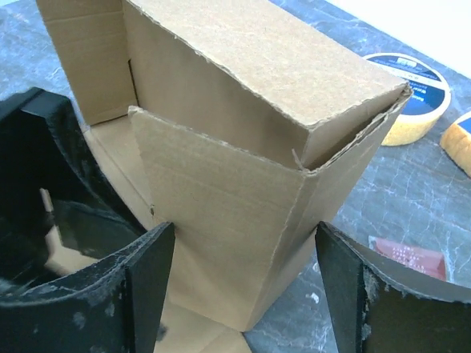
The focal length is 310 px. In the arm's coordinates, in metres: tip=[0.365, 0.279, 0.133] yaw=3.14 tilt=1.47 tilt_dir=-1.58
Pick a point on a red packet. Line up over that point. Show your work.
Red packet: pixel (428, 262)
Going straight down, the gripper lands at: (243, 230)
Error right in the picture ≈ 0.159 m
Error up in the picture ≈ 0.027 m (measured in the arm's xy plane; from this camera angle, the point appears below the landing spot)
Picture right, in the arm's axes = (cos(yaw), sin(yaw)) = (cos(3.14), sin(3.14)) = (-1.000, 0.002)
Picture up, in the arm's axes = (-sin(yaw), cos(yaw)) = (-0.002, -1.000)
Move = error right * picture right + error up * picture up = 0.159 * (-1.000, 0.002) + 0.027 * (-0.002, -1.000) = (-0.159, -0.027) m
Goal = tip + move = (0.365, 0.279) + (-0.159, -0.027) = (0.206, 0.252) m
Length of the move = sqrt((-0.159)^2 + (-0.027)^2) = 0.161 m
Already lined up (within 0.02 m)? 0.161 >= 0.02, so no
